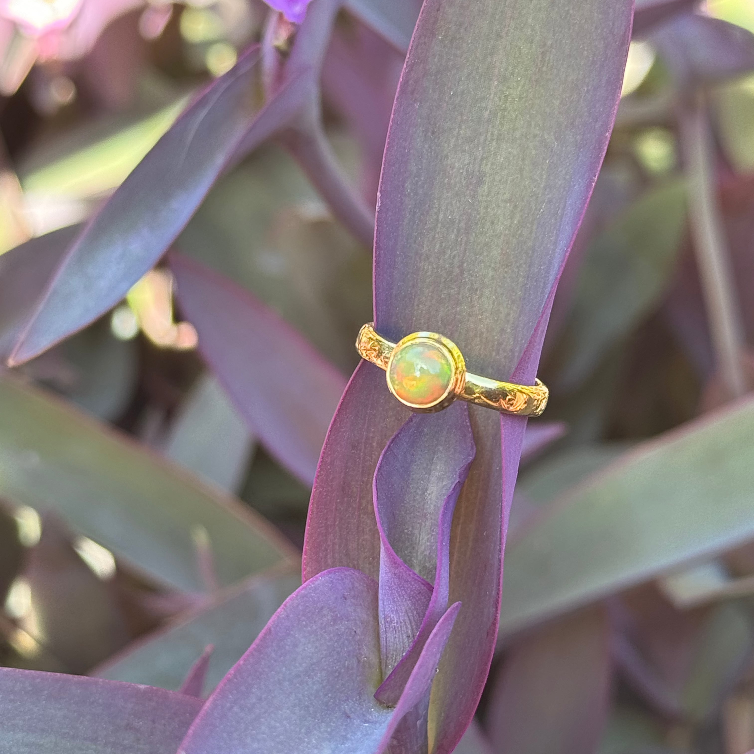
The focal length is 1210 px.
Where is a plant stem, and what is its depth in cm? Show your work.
Location: (712, 248)
Endpoints: (696, 99), (734, 397)
Size in the image = √((734 - 696)² + (397 - 99)²) = 300 px
Physical size ≈ 5.4 cm
Depth = focal length · physical size / size in the image = 1210 · 5.4 / 300 = 21.8 cm
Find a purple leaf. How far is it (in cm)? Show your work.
Location: (156, 203)
Endpoints: (13, 363), (301, 76)
Size in the image = √((301 - 13)² + (363 - 76)²) = 407 px
Physical size ≈ 4.8 cm
Depth = focal length · physical size / size in the image = 1210 · 4.8 / 407 = 14.3 cm
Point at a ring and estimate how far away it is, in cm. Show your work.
Location: (442, 375)
Endpoints: (356, 346), (543, 409)
Size in the image = √((543 - 356)² + (409 - 346)²) = 197 px
Physical size ≈ 2.0 cm
Depth = focal length · physical size / size in the image = 1210 · 2.0 / 197 = 12.3 cm
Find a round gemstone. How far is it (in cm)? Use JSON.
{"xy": [421, 373], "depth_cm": 12.1}
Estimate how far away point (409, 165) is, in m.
0.130
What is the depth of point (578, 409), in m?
0.247
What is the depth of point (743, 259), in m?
0.244
